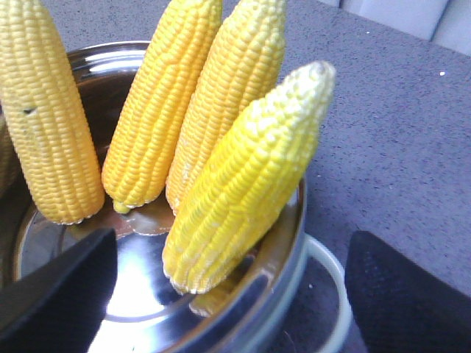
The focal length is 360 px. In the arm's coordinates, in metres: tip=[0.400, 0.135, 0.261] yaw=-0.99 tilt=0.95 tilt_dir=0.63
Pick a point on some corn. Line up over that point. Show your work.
Corn: pixel (254, 169)
Going straight down, the gripper lands at: (246, 304)
Error right in the picture ≈ 0.006 m
Error up in the picture ≈ 0.045 m
Picture right, in the arm's axes = (cos(yaw), sin(yaw)) = (cos(-0.99), sin(-0.99)) = (0.549, -0.836)
Picture up, in the arm's axes = (-sin(yaw), cos(yaw)) = (0.836, 0.549)
Move = error right · picture right + error up · picture up = 0.006 · (0.549, -0.836) + 0.045 · (0.836, 0.549) = (0.041, 0.020) m
Goal = tip + move = (0.400, 0.135) + (0.041, 0.020) = (0.441, 0.155) m
Length of the move = √(0.041² + 0.020²) = 0.046 m
Lined up already (within 0.02 m)? 0.046 ≥ 0.02, so no
